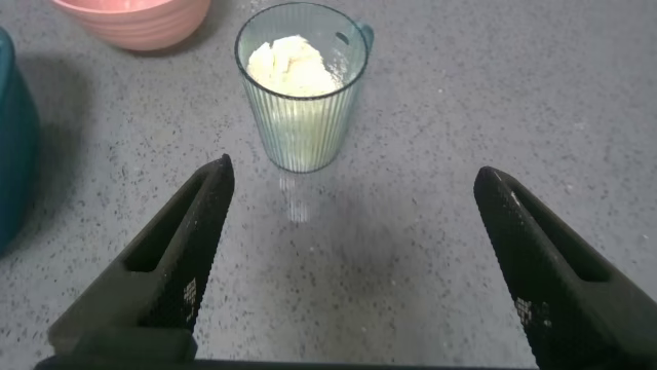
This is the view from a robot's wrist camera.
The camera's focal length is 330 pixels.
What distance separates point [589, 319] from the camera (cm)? Looks like 6.7 cm.
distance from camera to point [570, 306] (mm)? Around 72 mm.
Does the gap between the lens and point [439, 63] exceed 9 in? yes
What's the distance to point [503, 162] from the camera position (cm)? 31.1 cm from the camera.
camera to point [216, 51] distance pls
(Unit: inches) 13.6 in from the camera.
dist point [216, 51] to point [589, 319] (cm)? roughly 36.6 cm
